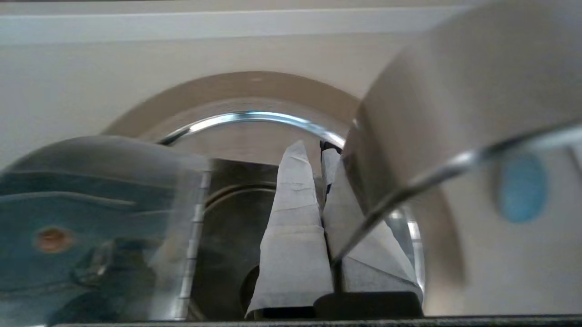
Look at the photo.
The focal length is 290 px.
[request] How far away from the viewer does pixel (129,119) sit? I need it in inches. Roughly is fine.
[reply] 9 in
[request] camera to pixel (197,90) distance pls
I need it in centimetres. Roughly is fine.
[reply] 24 cm
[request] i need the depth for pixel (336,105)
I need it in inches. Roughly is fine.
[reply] 10 in
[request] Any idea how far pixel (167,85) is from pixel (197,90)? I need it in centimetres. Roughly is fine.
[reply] 3 cm
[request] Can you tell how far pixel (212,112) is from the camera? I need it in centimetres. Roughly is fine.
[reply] 23 cm
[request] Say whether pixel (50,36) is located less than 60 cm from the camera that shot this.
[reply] yep
